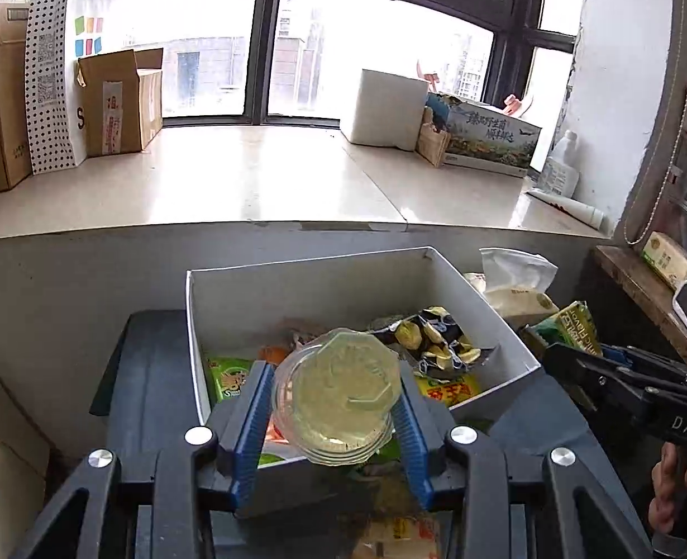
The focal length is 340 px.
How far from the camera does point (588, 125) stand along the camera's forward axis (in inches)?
24.31

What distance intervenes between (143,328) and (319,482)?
12.13 inches

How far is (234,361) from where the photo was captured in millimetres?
343

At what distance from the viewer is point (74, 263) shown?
0.340 m

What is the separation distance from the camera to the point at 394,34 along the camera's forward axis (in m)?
0.773

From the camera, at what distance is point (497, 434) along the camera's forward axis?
0.344 m

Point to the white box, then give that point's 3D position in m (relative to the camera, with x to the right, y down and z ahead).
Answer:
(316, 280), at (-0.030, 0.001, 0.376)

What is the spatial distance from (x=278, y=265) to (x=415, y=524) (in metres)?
0.284

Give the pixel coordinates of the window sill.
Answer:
(227, 185)

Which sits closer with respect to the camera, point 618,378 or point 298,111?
point 618,378

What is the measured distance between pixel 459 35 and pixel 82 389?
1.295m

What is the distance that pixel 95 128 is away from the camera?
1.634 ft

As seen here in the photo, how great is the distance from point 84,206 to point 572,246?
2.749ft

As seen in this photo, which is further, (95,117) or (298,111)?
(298,111)

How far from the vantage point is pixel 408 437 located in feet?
0.285

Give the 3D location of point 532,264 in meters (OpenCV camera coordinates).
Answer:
(0.258, -0.021, 0.419)

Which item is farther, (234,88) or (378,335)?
(234,88)

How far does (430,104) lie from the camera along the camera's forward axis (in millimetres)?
710

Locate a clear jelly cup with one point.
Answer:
(338,397)

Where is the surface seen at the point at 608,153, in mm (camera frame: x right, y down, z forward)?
(615, -290, 578)
